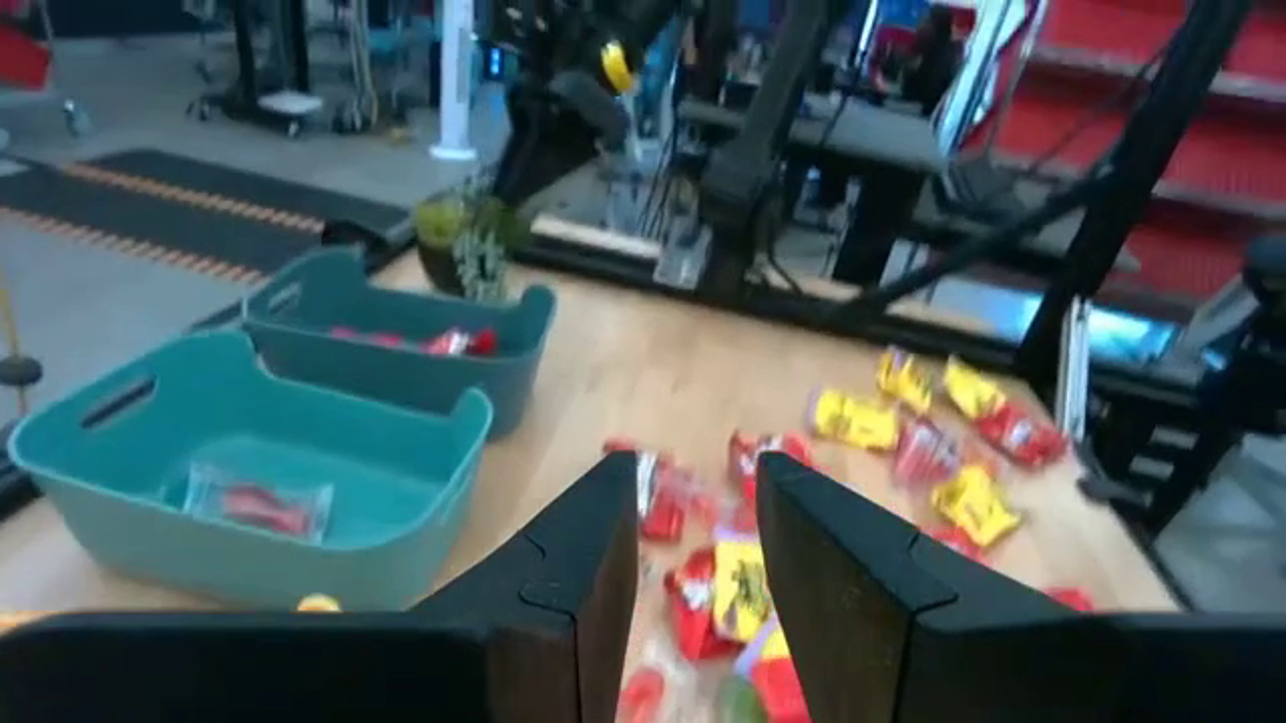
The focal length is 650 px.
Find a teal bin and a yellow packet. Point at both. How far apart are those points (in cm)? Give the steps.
Teal bin: pixel (185, 412), depth ≈ 39.7 cm
Yellow packet: pixel (850, 420), depth ≈ 58.5 cm
Difference across the image ≈ 46.7 cm
Depth difference = 58.5 - 39.7 = 18.8 cm
Distance = sqrt(difference across the image^2 + depth difference^2) = sqrt(46.7^2 + 18.8^2) = 50.3 cm
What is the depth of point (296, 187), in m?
3.26
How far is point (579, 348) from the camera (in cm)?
62.9
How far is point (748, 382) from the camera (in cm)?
62.6
